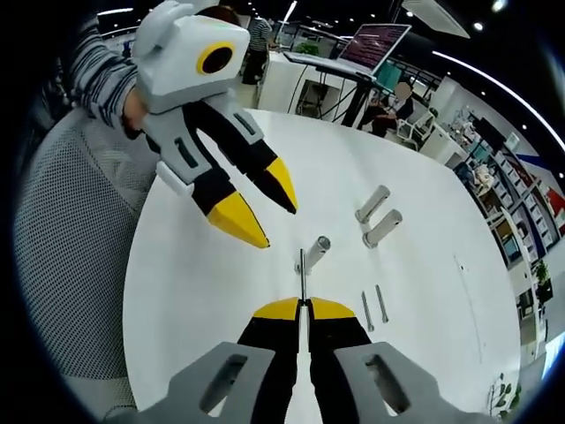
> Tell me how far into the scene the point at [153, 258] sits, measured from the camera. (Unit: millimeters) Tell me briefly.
Depth: 161 mm.
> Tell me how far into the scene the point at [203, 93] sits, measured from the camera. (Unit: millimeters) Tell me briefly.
Depth: 107 mm.
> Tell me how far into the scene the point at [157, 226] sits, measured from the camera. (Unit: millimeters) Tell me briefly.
Depth: 184 mm.
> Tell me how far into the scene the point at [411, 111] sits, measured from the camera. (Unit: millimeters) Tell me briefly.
Depth: 1723 mm.
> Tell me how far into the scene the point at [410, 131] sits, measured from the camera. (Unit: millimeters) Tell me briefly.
Depth: 1916 mm.
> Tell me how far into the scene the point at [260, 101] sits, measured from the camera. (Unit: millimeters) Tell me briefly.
Depth: 1687 mm.
